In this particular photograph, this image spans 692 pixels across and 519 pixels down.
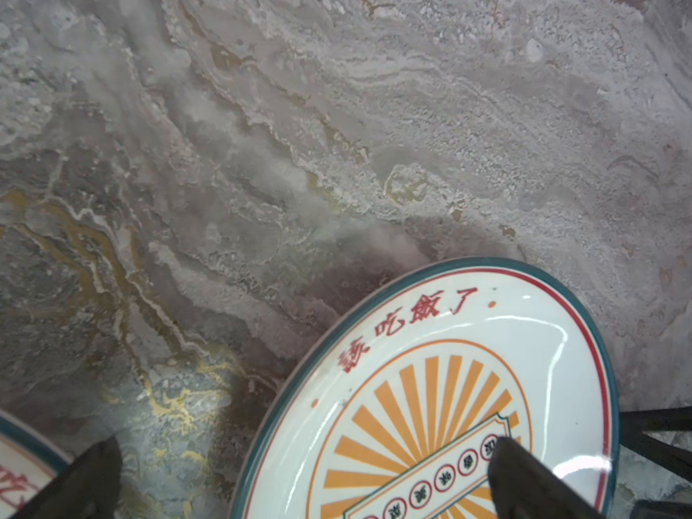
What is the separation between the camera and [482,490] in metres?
0.202

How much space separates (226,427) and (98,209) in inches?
3.40

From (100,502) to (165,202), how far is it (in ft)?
0.265

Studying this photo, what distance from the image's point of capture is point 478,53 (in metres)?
0.176

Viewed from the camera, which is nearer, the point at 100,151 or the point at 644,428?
the point at 100,151

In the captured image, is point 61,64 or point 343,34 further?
point 343,34

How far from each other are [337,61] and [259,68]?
3.1 centimetres

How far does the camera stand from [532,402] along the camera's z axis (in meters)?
0.210

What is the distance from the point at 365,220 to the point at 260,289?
0.166ft

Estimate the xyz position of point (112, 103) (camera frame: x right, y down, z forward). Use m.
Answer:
(-0.075, -0.046, 0.112)

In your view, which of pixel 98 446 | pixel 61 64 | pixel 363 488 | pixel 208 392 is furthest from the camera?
pixel 363 488

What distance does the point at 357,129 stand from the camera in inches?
6.03

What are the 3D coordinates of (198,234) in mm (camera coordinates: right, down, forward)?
(-52, -8, 129)

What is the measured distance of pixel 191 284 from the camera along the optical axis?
0.130m

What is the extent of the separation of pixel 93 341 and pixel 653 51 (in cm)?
31.3

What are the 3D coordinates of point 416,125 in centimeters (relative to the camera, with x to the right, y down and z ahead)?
(2.9, -5.4, 16.6)

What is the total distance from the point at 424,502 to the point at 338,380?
80 millimetres

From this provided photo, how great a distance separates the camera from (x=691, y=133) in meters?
0.258

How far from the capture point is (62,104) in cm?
10.6

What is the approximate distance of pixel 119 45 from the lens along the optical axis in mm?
111

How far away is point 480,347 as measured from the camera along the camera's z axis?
0.188m

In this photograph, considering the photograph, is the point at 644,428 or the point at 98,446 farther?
the point at 644,428

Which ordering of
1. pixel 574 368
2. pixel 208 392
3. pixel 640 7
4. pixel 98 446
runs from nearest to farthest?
pixel 98 446 → pixel 208 392 → pixel 574 368 → pixel 640 7
